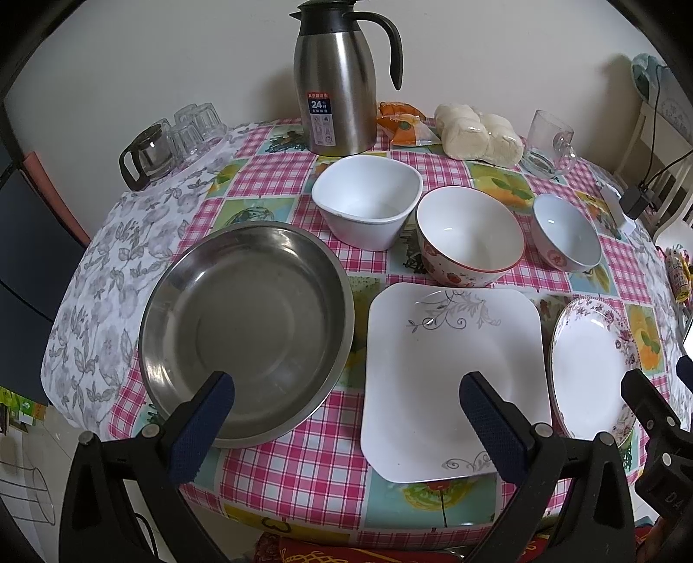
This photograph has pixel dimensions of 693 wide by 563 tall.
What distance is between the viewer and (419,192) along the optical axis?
245mm

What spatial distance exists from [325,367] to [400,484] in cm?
12.0

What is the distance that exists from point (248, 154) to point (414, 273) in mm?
387

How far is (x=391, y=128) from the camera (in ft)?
1.250

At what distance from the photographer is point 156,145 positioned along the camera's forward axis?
1.273 ft

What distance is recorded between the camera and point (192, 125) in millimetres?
381

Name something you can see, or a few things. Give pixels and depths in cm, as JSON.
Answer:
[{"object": "square white plate", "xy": [450, 373], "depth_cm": 21.6}, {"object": "orange snack bag", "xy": [403, 125], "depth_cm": 36.2}, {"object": "strawberry-patterned bowl", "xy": [468, 237], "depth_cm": 28.4}, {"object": "square white bowl", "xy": [368, 198], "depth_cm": 31.8}, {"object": "steel dish", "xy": [247, 328], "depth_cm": 25.7}, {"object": "steel thermos jug", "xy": [338, 82], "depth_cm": 28.3}]

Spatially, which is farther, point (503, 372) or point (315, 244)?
point (315, 244)

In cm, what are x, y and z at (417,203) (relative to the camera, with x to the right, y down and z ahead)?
(7.1, -9.2, 24.2)

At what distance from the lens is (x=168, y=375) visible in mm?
227

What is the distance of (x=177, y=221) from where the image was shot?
1.162ft

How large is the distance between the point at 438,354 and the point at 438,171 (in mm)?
280

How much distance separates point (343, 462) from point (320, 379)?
0.074m

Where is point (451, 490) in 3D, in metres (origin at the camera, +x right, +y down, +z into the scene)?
(0.088, 0.159, 0.165)

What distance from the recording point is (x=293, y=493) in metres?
0.171

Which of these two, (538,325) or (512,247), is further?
(512,247)

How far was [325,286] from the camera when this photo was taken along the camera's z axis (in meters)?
0.260

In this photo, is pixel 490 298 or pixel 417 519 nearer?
pixel 417 519
